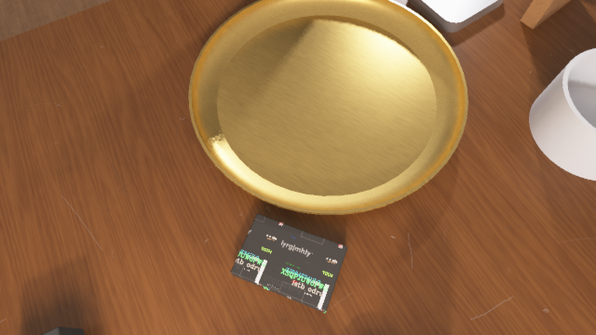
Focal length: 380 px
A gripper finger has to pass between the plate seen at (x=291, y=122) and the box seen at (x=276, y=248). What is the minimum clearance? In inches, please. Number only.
0.4
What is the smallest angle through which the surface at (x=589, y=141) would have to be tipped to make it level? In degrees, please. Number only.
90
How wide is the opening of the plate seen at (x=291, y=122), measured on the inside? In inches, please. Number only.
9.9
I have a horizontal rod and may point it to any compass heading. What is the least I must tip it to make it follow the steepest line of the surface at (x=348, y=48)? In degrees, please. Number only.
0
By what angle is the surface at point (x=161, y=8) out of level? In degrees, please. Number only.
0
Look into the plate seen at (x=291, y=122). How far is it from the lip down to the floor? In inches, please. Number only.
0.8
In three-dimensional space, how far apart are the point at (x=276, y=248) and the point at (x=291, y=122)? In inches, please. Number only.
4.9
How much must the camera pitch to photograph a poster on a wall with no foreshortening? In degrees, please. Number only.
64
